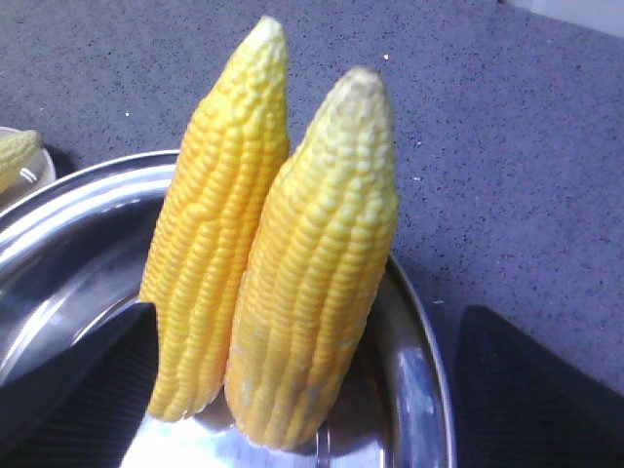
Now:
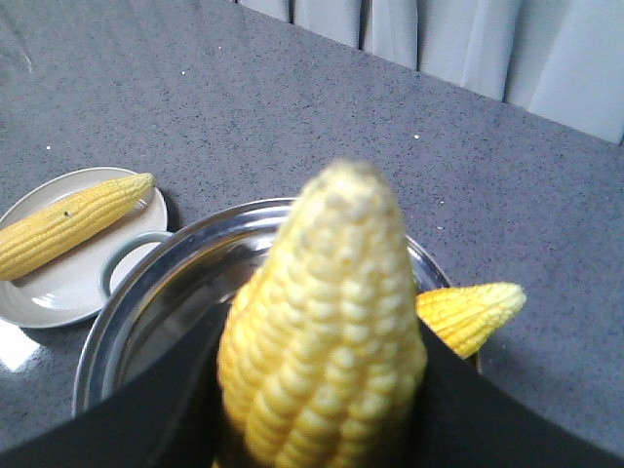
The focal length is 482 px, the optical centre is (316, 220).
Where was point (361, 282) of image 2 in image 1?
moved
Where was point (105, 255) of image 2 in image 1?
out of view
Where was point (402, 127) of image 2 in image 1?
[367, 46]
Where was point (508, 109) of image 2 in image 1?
[505, 11]
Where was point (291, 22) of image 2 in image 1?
out of view
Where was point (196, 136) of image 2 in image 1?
[107, 79]
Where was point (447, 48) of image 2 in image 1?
out of view
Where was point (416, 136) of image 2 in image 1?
[386, 57]
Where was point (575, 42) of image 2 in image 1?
out of view
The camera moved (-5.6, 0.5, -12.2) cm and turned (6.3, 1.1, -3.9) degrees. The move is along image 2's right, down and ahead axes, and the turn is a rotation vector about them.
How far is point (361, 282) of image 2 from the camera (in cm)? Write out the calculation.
Match in image 1: it moved, so can't triangulate
Depth ≈ 7.5 cm
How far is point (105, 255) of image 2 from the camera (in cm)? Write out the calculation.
Match in image 1: out of view, so can't triangulate
Depth ≈ 50.4 cm
